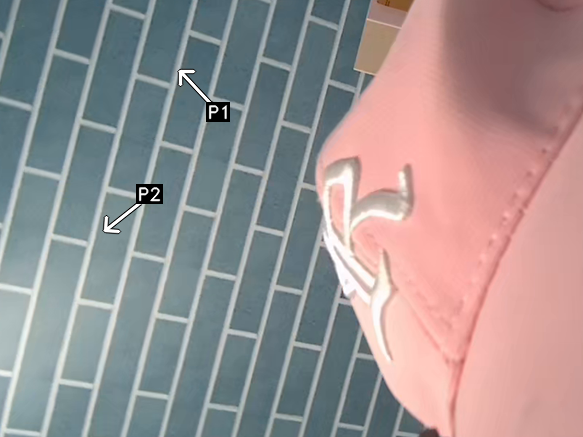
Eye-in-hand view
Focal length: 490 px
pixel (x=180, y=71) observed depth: 628 millimeters
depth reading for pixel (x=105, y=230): 663 millimeters
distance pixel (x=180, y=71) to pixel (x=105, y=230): 192 millimeters
